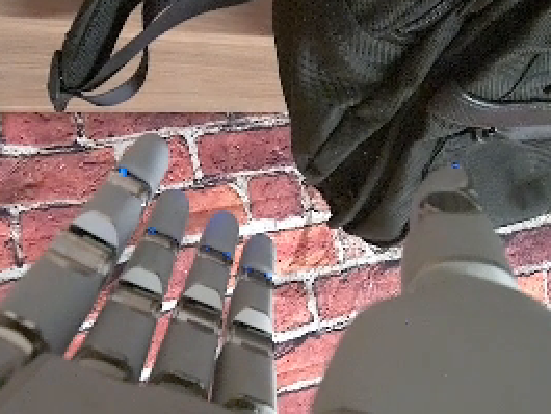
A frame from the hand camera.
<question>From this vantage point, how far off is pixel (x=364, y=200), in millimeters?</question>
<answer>The depth is 315 mm.</answer>
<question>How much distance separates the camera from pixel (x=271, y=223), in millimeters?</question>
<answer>I'd say 637 mm.</answer>
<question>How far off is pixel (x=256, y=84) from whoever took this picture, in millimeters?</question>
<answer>About 562 mm.</answer>
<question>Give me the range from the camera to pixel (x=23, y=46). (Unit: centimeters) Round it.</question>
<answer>Maybe 42 cm.</answer>
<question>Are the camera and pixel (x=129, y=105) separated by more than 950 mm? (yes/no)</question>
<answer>no</answer>
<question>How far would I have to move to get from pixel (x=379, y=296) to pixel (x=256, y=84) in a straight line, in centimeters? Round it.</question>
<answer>Approximately 34 cm.</answer>
